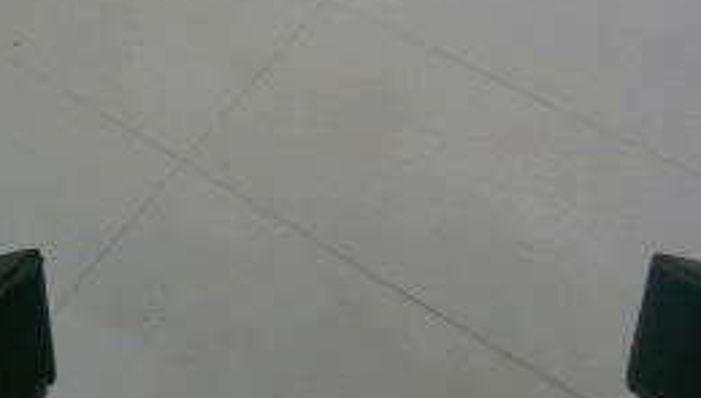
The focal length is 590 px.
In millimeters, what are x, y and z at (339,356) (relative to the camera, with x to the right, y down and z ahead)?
(-4, 48, 177)

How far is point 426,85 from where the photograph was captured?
0.748 feet

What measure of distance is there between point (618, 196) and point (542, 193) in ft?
0.08

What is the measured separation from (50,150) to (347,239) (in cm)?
11.1

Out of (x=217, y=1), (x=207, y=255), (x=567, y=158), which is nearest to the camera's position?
(x=207, y=255)

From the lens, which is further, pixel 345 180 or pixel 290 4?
pixel 290 4

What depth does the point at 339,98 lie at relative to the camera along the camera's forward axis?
0.22 metres

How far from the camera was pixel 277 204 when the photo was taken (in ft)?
0.65

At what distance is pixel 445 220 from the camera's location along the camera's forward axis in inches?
7.94

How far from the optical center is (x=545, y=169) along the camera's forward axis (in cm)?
21.5

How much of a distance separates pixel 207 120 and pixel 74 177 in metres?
0.05

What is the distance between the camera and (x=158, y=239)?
0.19m

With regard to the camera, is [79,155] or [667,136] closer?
[79,155]

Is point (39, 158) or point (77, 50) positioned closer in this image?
point (39, 158)

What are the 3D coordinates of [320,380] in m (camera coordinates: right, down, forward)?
(-0.009, 0.054, 0.173)

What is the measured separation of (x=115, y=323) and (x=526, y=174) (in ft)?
0.48

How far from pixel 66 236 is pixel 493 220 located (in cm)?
14.3

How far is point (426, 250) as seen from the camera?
19.6 cm

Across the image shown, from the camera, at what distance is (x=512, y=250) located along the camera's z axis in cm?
19.9

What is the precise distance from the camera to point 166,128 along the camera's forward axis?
21.0 centimetres

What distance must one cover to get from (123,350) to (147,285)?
22 millimetres

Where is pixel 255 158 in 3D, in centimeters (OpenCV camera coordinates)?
(-3.4, -1.4, 20.7)

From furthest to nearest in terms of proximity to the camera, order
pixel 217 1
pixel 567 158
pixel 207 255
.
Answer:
pixel 217 1
pixel 567 158
pixel 207 255
